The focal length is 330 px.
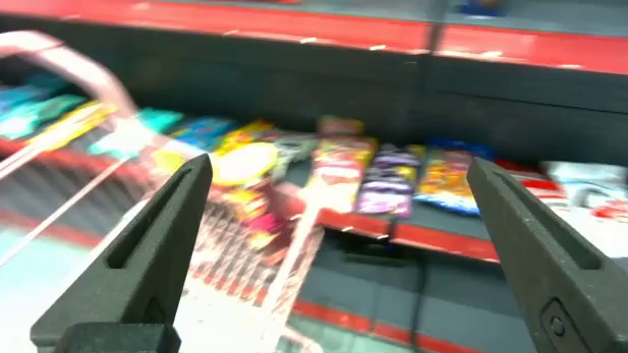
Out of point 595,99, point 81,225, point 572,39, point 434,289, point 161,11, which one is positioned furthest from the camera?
point 81,225

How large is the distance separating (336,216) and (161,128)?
595 millimetres

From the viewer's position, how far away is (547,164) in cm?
81.8

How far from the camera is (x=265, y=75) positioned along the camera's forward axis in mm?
924

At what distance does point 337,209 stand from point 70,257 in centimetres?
109.2

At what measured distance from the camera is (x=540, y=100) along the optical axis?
75.3 cm

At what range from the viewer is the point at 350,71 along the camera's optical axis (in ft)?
2.759

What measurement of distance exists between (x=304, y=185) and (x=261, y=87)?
0.340m

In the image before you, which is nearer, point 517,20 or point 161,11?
point 517,20

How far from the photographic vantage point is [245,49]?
885mm

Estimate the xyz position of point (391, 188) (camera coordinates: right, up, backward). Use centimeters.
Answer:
(18.4, -3.0, -76.9)

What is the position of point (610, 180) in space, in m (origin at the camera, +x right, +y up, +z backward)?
(0.676, -0.009, -0.733)

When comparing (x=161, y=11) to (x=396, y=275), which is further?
(x=396, y=275)

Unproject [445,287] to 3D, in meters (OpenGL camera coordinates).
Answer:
(0.420, -0.354, -1.027)

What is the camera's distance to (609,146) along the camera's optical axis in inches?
30.71

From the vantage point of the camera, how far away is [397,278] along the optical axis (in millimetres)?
1049

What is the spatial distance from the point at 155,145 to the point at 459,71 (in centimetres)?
67.9

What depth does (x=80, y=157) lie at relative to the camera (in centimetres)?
90.0

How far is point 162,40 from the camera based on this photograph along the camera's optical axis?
37.03 inches

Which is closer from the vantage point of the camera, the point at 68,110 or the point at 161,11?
the point at 161,11

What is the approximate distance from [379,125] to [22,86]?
47.57 inches

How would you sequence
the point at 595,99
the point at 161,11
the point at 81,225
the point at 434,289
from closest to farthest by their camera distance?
the point at 161,11 < the point at 595,99 < the point at 434,289 < the point at 81,225

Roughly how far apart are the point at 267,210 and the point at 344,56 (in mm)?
524
